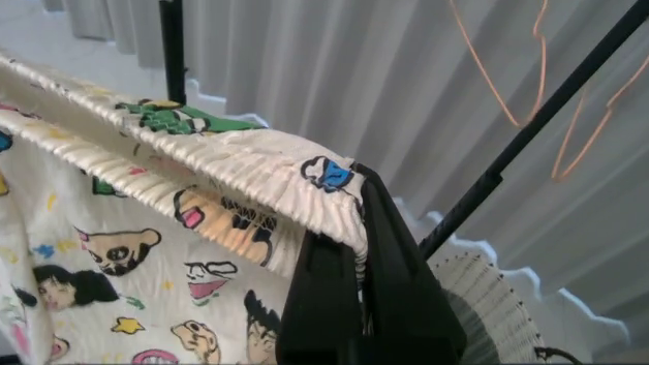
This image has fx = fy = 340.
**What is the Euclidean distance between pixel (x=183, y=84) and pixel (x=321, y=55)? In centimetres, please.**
61.5 cm

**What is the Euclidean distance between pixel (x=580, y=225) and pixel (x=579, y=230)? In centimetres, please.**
2.0 cm

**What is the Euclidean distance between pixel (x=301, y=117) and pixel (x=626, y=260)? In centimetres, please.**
137.1 cm

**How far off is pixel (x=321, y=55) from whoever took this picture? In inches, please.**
50.1 in

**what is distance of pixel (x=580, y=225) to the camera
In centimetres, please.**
118.7 cm

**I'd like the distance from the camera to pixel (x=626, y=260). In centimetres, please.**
119.8 cm

